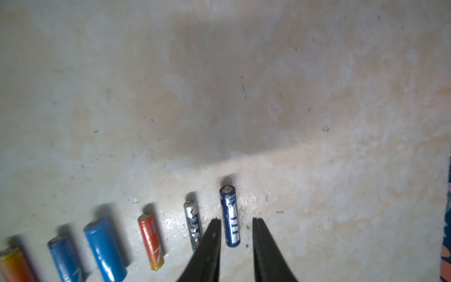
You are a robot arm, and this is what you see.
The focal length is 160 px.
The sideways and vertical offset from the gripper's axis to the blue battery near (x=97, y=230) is 95 millimeters left and 17 millimeters down.
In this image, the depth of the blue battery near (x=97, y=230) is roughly 112 millimeters.
